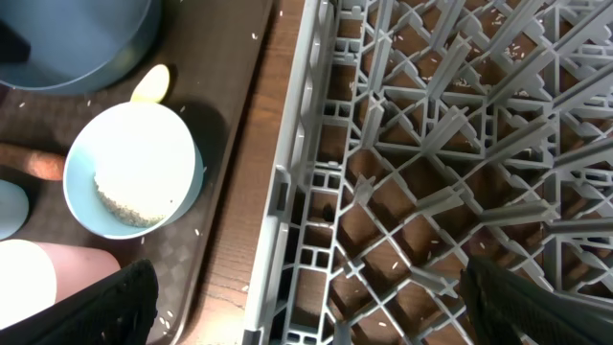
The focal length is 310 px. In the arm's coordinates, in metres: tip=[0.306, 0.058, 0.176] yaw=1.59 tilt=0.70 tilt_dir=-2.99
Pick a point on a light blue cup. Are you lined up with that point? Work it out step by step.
Light blue cup: pixel (139, 128)
Going straight down, the gripper lands at: (327, 266)
Offset right in the image ≈ -0.173 m
Offset up in the image ≈ 0.121 m
Image right, in the arm's axes = (cos(yaw), sin(yaw)) = (cos(1.59), sin(1.59)) = (-0.019, 1.000)
Image up, in the arm's axes = (-sin(yaw), cos(yaw)) = (-1.000, -0.019)
Move = offset right · image right + offset up · image up = -0.173 · (-0.019, 1.000) + 0.121 · (-1.000, -0.019) = (-0.118, -0.175) m
New position = tip + move = (0.306, 0.058) + (-0.118, -0.175) = (0.188, -0.117) m
Distance to move = √((-0.118)² + (-0.175)²) = 0.211 m
Lined up (within 0.02 m)? 0.211 ≥ 0.02, so no
